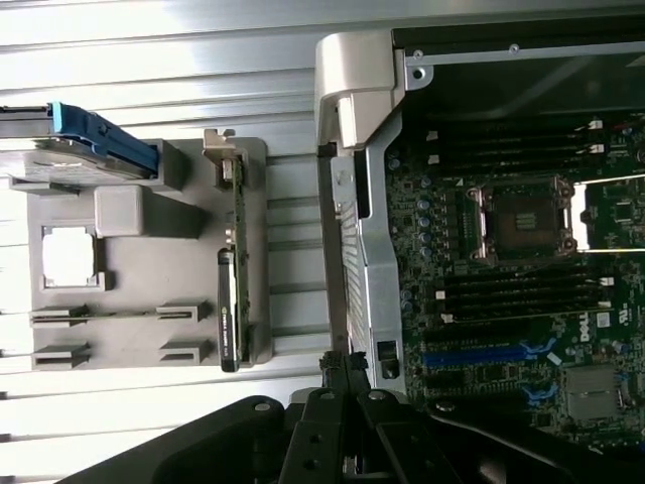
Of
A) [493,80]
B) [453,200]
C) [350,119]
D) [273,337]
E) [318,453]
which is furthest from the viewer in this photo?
[273,337]

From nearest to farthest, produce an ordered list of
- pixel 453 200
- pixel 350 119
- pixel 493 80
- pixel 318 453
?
pixel 318 453 → pixel 350 119 → pixel 493 80 → pixel 453 200

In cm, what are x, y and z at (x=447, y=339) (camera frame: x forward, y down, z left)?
(35.2, 8.2, -11.3)

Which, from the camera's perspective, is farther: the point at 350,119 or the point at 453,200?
the point at 453,200

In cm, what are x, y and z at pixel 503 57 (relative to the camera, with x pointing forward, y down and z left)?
(20.2, -9.7, -9.3)

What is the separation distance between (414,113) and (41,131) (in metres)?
0.25

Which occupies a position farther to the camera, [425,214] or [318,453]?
[425,214]

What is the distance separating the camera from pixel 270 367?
0.37 m

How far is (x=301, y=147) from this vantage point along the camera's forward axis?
367 millimetres

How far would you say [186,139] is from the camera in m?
0.36

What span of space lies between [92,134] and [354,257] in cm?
16.7

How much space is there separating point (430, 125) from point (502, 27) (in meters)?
0.14

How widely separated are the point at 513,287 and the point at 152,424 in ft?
1.17

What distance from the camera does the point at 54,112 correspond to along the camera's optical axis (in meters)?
0.20

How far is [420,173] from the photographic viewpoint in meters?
0.35

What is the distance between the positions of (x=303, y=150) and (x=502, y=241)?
196 millimetres

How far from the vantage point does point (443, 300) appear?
13.22 inches

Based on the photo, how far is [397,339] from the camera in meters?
0.20

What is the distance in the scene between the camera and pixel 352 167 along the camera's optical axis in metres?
0.21

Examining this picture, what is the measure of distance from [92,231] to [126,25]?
19.3cm

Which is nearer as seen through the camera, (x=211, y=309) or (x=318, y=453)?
(x=318, y=453)

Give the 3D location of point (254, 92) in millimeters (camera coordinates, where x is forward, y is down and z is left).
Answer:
(366, -143, 62)

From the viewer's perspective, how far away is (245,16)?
1.192 ft
